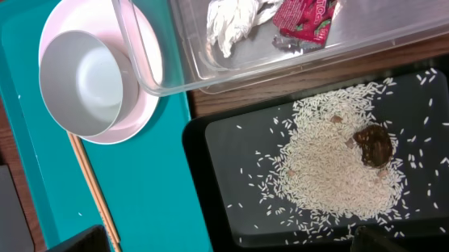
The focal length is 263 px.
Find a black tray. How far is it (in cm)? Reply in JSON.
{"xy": [224, 234], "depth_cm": 33.1}
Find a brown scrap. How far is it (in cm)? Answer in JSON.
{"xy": [374, 145], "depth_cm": 24.4}
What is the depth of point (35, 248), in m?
0.465
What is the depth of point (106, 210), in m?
0.388
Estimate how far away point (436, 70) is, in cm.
23.7
